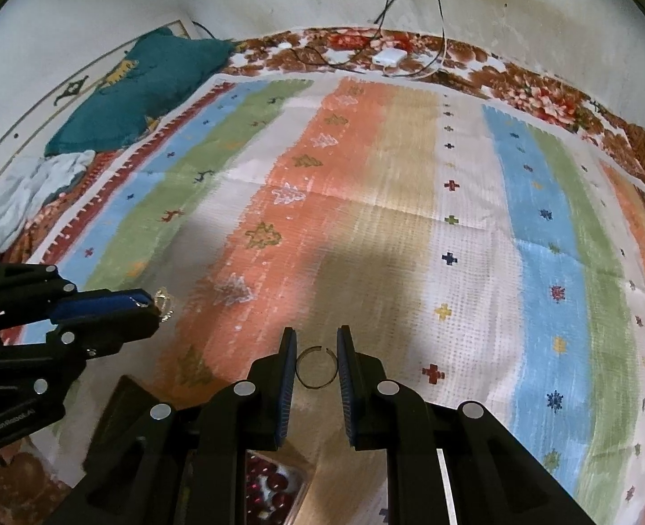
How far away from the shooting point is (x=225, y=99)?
0.544m

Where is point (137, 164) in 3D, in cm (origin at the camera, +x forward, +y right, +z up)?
(42.5, -35.8, 19.4)

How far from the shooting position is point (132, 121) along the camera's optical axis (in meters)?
0.468

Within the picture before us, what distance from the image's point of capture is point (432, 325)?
0.222m

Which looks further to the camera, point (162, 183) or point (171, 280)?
point (162, 183)

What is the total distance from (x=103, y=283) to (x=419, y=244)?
37.9 centimetres

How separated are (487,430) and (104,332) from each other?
0.146 meters

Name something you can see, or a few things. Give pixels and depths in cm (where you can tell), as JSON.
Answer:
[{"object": "thin open metal ring", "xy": [316, 367]}, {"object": "teal cushion", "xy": [142, 94], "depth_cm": 49.3}]

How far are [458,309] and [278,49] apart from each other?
0.917 m

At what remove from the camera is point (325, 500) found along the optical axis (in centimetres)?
14.3

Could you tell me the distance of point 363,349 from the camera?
215mm

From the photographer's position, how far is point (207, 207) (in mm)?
325

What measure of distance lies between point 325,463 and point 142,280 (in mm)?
265

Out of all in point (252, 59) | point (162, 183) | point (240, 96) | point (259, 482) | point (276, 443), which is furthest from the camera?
point (252, 59)

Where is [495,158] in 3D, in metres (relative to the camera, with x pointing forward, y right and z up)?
(0.354, 0.275, 0.168)

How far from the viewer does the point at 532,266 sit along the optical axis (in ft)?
0.789

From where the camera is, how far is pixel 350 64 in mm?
613

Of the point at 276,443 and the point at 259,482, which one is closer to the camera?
the point at 276,443
